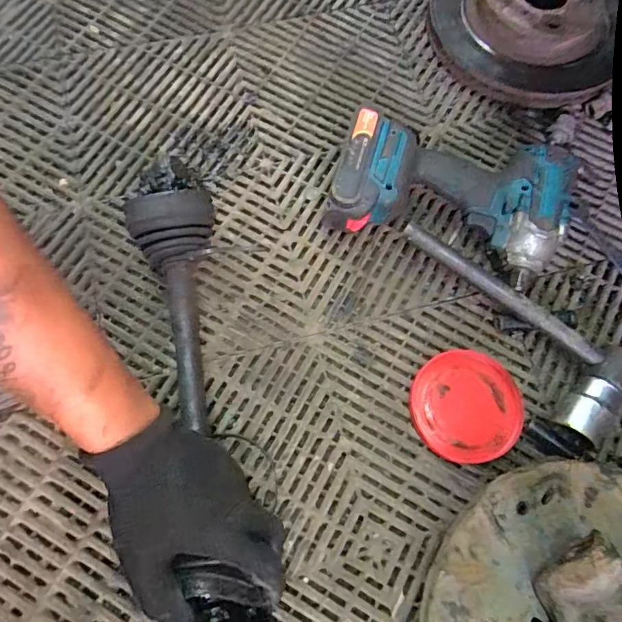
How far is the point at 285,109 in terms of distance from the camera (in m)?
0.550

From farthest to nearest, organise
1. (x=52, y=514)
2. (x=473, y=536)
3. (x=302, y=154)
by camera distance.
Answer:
1. (x=302, y=154)
2. (x=52, y=514)
3. (x=473, y=536)

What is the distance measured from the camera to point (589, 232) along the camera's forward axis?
0.509 m

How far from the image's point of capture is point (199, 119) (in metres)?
0.544

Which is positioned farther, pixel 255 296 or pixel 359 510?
pixel 255 296

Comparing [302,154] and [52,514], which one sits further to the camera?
[302,154]

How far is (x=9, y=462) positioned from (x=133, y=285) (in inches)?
7.57

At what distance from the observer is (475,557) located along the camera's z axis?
1.105ft

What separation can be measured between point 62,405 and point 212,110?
38.8 cm

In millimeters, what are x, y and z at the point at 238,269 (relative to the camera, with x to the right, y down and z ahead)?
(-74, -43, 494)

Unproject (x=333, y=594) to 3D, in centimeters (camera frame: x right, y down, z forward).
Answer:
(1.9, 24.1, 40.8)

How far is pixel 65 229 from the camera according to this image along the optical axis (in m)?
0.503

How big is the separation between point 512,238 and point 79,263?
42.7 cm

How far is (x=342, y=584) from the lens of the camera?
16.18 inches

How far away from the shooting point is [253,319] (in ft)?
1.577

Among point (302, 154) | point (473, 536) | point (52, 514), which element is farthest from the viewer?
point (302, 154)

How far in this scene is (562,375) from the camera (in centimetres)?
46.8

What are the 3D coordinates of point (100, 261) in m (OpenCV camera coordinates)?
(-0.214, -0.051, 0.490)

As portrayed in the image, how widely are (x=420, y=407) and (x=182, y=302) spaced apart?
0.788 feet

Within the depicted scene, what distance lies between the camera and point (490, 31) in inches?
21.18

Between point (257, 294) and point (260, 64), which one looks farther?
point (260, 64)

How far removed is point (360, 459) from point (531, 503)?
145 mm

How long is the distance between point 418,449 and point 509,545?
0.392ft
